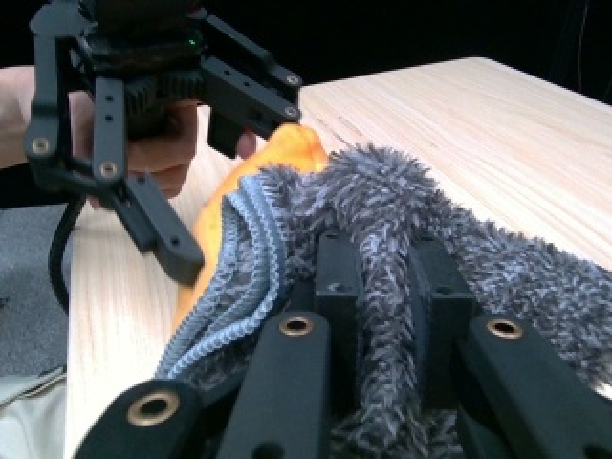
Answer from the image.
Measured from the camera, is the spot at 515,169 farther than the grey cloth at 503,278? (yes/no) yes
